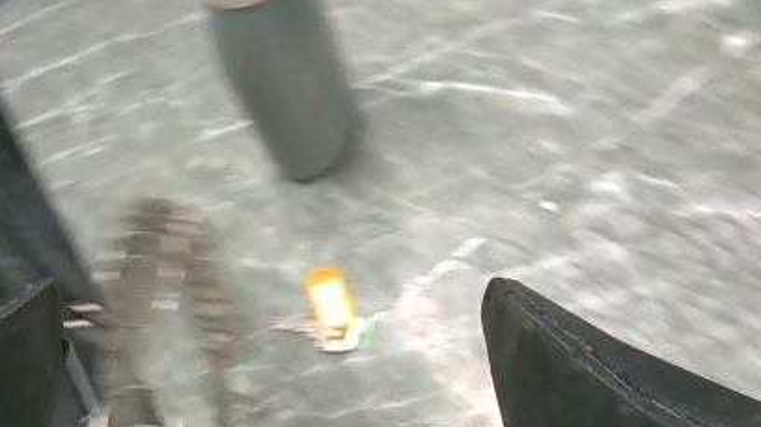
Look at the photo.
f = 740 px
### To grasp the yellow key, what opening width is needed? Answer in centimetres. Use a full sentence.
From the image, the width of the yellow key is estimated at 2.6 centimeters.

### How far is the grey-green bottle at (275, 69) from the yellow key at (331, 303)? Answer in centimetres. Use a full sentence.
The estimated distance from the yellow key to the grey-green bottle is 13.9 centimeters.

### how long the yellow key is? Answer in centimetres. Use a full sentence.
Lengthwise, the yellow key comes in at around 5.5 centimeters.

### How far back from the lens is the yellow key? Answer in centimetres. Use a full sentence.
Measured from the camera, the yellow key is 43.2 centimeters away.

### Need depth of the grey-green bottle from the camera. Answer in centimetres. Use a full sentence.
The depth of the grey-green bottle is 40.2 centimeters.

